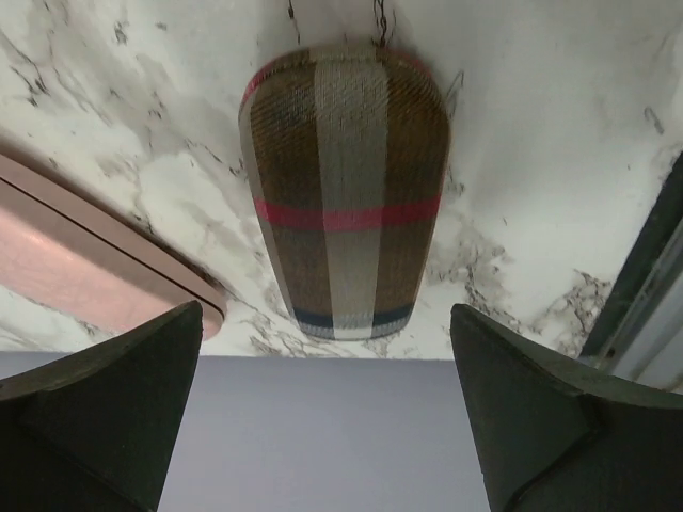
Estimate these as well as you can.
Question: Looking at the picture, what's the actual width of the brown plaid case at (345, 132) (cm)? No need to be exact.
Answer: In reality, the brown plaid case at (345, 132) is 6 cm wide.

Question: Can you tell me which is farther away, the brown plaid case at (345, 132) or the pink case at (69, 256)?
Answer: Comparing the brown plaid case at (345, 132) with the pink case at (69, 256), the object at greater depth is the pink case.

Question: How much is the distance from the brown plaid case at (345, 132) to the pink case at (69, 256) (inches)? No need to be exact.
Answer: The brown plaid case at (345, 132) and the pink case at (69, 256) are 6 in apart.

